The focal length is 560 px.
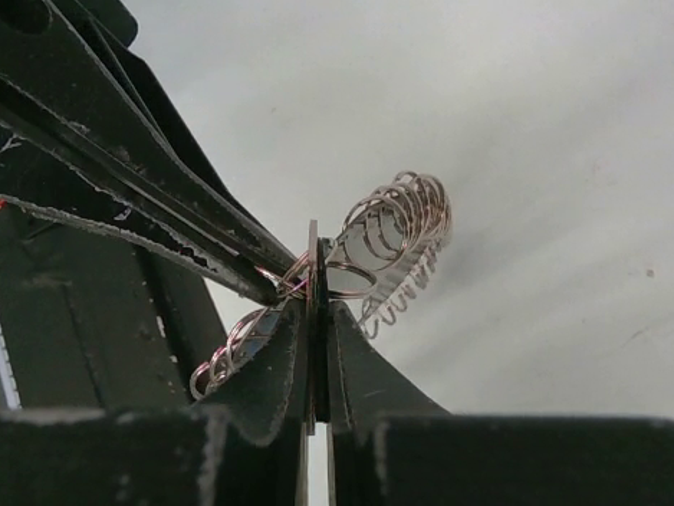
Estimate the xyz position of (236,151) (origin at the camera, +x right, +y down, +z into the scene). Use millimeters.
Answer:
(-72, -73, 400)

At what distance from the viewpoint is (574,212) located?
342mm

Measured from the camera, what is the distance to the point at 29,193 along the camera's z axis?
0.111 metres

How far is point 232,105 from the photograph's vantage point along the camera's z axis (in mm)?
409

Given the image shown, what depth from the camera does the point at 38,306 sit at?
1.320 ft

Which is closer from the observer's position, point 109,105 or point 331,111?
point 109,105

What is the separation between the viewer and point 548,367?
1.074 ft

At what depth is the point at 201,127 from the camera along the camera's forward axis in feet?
1.347

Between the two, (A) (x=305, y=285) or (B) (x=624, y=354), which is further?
(B) (x=624, y=354)

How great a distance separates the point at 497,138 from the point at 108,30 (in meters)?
0.269

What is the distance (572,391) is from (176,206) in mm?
276

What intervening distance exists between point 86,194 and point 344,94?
0.299m

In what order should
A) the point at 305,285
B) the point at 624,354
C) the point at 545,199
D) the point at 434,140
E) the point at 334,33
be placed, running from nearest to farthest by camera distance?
the point at 305,285 → the point at 624,354 → the point at 545,199 → the point at 434,140 → the point at 334,33

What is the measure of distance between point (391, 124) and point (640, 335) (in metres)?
0.199

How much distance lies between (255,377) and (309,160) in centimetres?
30.7

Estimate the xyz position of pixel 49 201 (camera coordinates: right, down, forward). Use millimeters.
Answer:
(-59, -10, 113)

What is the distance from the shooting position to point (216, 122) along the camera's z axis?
0.409 m

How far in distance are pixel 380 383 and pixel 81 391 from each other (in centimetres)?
35.2

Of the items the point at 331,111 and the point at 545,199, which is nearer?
the point at 545,199

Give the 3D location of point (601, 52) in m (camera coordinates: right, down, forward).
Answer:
(0.169, -0.128, 0.359)

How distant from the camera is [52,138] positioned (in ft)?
0.353

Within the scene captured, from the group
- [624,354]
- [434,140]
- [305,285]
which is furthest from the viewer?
[434,140]

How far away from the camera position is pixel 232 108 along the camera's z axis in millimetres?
409
